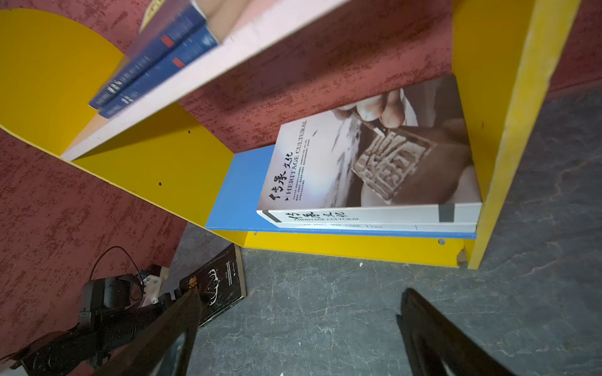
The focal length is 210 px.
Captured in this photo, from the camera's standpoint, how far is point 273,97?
50.9 cm

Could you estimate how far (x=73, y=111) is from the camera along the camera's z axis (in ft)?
1.05

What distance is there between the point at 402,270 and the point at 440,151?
0.23 meters

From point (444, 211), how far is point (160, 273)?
2.011 feet

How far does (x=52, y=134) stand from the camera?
0.30m

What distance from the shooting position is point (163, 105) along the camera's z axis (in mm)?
162

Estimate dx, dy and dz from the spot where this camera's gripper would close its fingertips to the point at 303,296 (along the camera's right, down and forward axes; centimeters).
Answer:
(1.1, 17.1, 34.9)

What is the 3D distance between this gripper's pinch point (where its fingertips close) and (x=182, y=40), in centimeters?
14.2

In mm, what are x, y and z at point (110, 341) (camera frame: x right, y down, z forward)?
(-339, 266, 382)

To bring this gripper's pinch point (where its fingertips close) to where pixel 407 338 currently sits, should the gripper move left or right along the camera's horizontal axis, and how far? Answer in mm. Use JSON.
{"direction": "right", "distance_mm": 45}

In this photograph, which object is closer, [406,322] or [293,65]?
[406,322]

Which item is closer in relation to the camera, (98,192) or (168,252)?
(98,192)

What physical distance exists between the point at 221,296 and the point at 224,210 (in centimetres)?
22.4

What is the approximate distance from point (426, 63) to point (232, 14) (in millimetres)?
420

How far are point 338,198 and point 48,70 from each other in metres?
0.45

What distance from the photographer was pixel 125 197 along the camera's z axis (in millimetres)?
692

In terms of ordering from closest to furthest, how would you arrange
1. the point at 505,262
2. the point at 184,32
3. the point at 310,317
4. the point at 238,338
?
the point at 184,32, the point at 505,262, the point at 310,317, the point at 238,338

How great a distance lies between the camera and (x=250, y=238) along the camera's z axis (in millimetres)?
590

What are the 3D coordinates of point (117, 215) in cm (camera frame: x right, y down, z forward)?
(-56.8, 9.2, 66.7)

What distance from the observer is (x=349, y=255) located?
17.02 inches

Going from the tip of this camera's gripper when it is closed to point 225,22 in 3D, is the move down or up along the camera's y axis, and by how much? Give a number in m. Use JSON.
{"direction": "up", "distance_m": 0.130}

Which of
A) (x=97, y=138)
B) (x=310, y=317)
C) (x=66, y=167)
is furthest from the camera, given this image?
(x=66, y=167)

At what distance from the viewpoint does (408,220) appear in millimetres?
240

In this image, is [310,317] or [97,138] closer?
[97,138]

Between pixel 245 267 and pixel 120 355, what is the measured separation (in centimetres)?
53.1

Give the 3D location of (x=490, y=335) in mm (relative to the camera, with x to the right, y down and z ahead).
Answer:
(264, 193, 288)

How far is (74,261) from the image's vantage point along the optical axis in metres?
0.57
